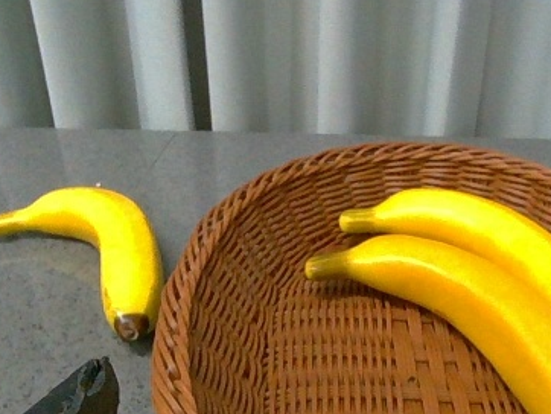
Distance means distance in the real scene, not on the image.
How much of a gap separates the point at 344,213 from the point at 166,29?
31.7 cm

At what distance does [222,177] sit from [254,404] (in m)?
0.29

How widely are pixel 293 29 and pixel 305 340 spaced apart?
0.39 meters

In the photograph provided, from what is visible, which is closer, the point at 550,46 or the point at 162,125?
the point at 550,46

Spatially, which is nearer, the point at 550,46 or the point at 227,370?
the point at 227,370

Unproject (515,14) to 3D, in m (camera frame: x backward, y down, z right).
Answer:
(-0.590, -0.188, 0.234)

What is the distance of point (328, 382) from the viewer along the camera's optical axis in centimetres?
30.4

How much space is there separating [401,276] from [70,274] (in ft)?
0.72

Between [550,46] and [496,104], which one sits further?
[496,104]

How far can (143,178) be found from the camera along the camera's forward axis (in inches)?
21.52

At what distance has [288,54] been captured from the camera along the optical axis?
63.4 centimetres

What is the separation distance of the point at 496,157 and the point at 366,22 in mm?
253

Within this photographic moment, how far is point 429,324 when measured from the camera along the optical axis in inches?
13.50

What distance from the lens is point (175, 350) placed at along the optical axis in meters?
0.24

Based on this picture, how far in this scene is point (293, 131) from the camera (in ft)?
2.21

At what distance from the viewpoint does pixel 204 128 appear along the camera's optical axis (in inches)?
26.90

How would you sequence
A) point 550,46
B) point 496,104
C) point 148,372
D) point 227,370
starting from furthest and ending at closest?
point 496,104 → point 550,46 → point 148,372 → point 227,370

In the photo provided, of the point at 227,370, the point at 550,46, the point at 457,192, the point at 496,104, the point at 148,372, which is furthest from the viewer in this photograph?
the point at 496,104

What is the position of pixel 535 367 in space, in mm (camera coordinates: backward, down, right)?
(-267, 73, 118)

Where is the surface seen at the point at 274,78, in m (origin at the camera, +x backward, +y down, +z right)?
(-0.649, -0.136, 0.000)

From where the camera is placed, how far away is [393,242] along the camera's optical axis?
364mm

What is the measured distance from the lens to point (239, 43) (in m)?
0.62

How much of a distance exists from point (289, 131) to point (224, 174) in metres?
0.15
